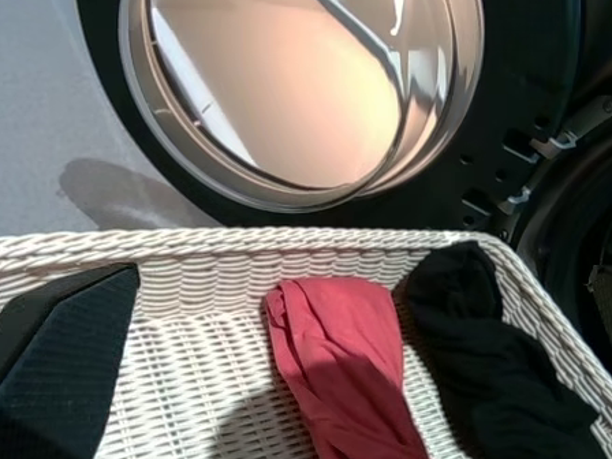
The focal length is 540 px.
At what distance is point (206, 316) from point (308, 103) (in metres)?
0.186

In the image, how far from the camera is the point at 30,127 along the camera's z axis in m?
0.850

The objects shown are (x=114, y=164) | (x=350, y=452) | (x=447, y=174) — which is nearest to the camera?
(x=350, y=452)

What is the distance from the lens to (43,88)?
36.00 inches

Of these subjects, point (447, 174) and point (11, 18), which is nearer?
point (447, 174)

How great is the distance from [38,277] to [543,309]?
0.401 metres

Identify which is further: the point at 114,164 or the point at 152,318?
the point at 114,164

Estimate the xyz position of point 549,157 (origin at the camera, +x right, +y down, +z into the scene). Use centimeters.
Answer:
(19.7, -5.8, 43.0)

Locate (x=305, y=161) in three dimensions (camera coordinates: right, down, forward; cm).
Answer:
(0.0, -5.5, 44.1)

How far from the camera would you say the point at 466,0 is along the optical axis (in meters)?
0.366

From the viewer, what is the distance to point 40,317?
77mm

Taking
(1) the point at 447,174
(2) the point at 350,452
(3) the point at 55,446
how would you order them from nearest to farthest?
(3) the point at 55,446 < (2) the point at 350,452 < (1) the point at 447,174

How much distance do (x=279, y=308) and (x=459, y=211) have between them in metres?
0.204

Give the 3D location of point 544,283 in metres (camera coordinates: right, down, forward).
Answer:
(0.219, 0.050, 0.489)

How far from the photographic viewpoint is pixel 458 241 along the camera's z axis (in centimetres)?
46.5

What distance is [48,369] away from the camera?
2.96 inches

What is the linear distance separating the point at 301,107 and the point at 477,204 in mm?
175

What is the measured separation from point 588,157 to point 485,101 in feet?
0.345

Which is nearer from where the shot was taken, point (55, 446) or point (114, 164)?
point (55, 446)

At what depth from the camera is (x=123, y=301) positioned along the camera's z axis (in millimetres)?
99

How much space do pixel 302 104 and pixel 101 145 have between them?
55.9 cm

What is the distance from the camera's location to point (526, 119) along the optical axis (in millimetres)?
405

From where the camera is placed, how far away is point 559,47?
0.366 meters
